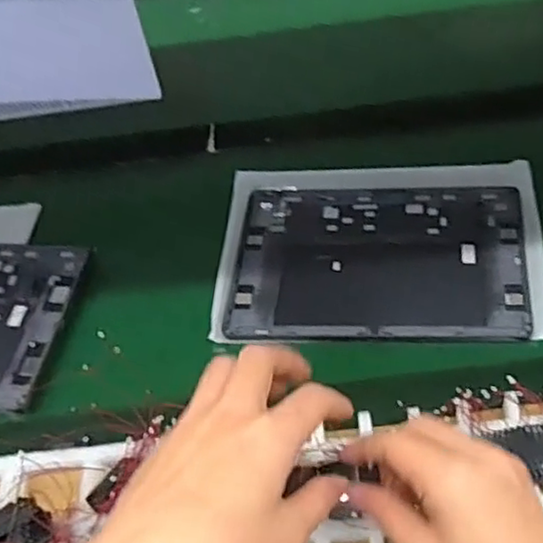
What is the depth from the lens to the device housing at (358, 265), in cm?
57.8
